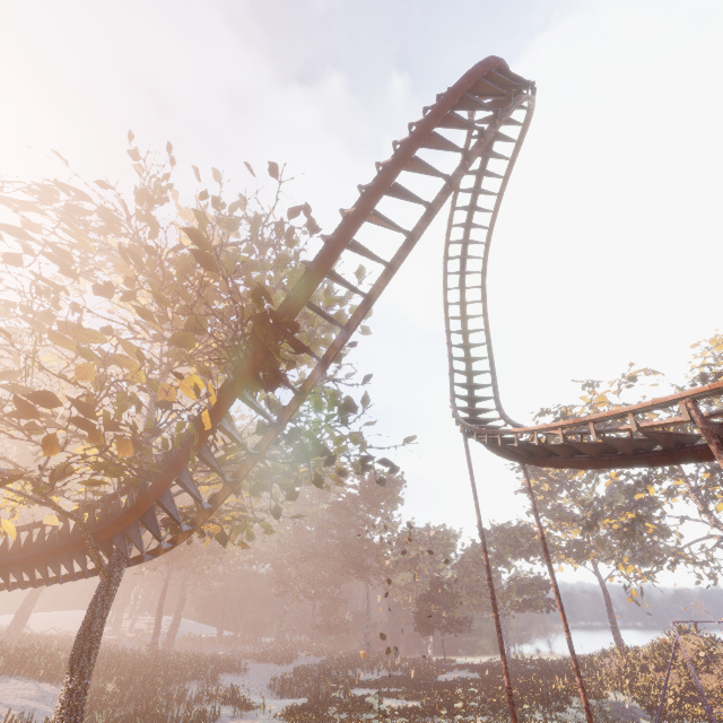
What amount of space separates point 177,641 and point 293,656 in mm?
24103

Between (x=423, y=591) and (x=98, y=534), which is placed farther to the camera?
(x=423, y=591)

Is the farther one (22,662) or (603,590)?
(603,590)

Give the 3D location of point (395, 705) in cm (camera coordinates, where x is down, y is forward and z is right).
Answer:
(2505, 2633, 251)

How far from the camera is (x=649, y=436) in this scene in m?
7.43

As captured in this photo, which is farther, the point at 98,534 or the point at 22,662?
the point at 22,662

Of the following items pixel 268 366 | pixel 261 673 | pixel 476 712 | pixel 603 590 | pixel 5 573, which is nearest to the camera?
pixel 268 366

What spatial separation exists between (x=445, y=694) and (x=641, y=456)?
104 ft

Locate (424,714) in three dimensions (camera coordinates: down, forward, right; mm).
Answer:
(23163, 23719, 4114)

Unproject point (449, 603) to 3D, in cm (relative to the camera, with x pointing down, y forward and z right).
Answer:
(2895, 4319, 1046)

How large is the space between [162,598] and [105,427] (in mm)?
49943

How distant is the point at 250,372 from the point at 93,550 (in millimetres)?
6802

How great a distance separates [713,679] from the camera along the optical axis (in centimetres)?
3094

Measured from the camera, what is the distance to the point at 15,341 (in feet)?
38.1

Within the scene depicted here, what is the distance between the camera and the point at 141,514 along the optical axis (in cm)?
939

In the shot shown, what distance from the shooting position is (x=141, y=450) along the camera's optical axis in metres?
9.04

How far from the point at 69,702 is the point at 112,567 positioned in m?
2.77

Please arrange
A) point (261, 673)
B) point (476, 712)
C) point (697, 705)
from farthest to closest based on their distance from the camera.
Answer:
point (261, 673), point (697, 705), point (476, 712)

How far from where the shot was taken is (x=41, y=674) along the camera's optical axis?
25.3m

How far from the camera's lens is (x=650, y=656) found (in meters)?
35.2

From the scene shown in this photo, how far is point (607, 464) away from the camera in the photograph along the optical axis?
8.84m

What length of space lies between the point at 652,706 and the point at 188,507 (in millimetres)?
36239

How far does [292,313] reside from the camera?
8312mm
